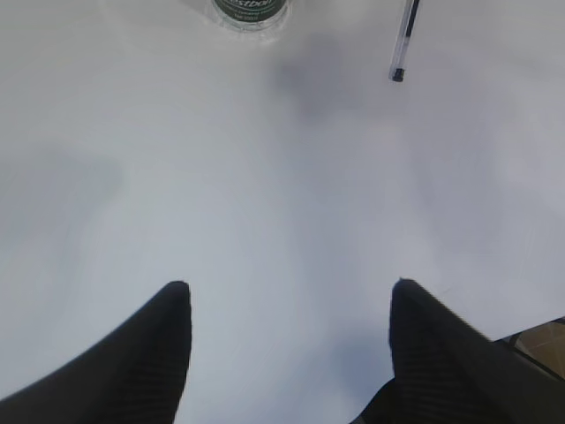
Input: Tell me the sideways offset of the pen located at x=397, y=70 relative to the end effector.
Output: right: 90 millimetres
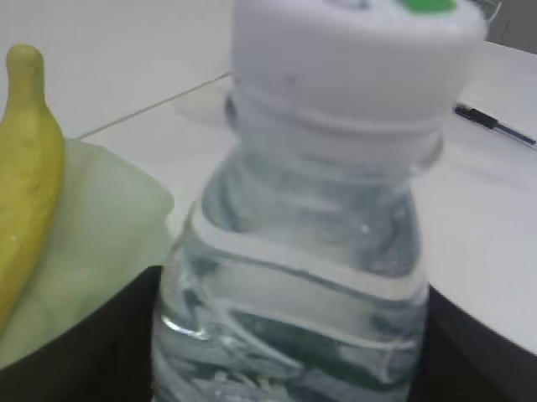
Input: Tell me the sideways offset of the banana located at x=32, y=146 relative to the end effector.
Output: left: 119 millimetres
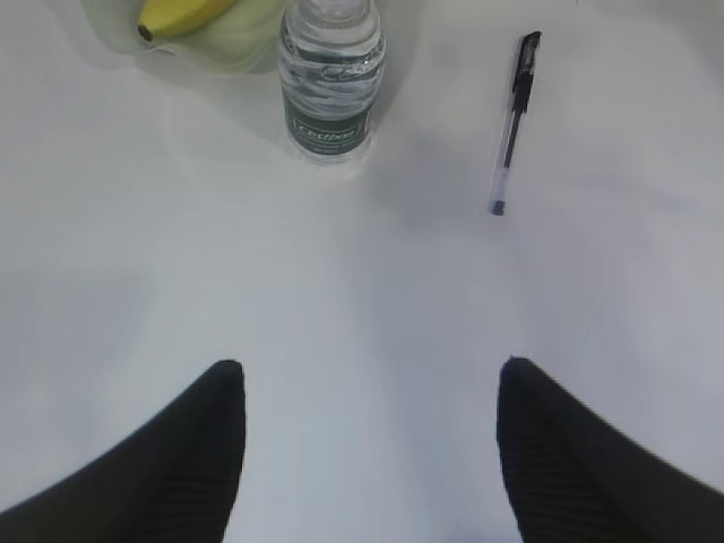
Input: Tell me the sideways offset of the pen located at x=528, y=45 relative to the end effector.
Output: right: 122 millimetres
